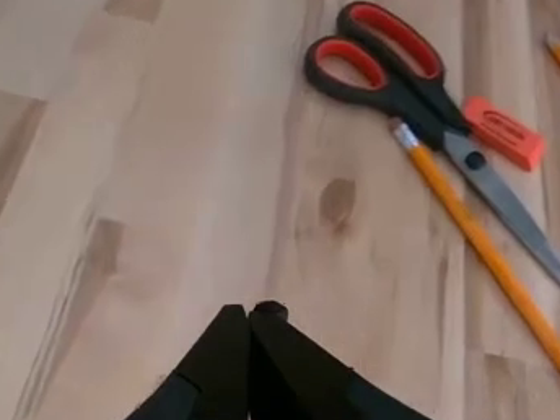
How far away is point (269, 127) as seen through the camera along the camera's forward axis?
280mm

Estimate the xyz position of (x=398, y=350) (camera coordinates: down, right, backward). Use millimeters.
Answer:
(62, 51, -239)

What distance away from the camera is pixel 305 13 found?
0.325 m

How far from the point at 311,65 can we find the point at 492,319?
157 mm

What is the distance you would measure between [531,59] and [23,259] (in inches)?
12.29

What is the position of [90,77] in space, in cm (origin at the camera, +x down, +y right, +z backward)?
(-7.0, -10.0, -27.0)

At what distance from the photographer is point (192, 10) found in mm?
307

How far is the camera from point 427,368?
23.8cm

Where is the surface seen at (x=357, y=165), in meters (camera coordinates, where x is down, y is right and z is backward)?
(-0.023, 0.038, -0.281)

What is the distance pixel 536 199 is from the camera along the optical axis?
0.296 meters

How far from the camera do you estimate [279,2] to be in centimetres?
32.5

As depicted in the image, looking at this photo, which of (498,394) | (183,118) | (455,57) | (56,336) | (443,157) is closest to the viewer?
(56,336)

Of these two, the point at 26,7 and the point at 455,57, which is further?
the point at 455,57

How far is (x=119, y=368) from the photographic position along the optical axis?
20.7cm

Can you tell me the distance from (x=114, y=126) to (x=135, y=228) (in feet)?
0.192

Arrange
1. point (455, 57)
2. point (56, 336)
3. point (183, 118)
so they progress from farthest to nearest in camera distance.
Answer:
1. point (455, 57)
2. point (183, 118)
3. point (56, 336)

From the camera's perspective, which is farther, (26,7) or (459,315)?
(26,7)

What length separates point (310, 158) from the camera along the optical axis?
277mm

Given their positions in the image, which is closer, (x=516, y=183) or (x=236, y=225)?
(x=236, y=225)

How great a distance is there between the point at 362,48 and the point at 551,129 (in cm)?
11.5

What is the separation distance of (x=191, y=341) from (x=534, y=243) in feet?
0.581

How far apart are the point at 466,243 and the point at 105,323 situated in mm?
177

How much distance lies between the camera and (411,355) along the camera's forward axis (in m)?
0.239
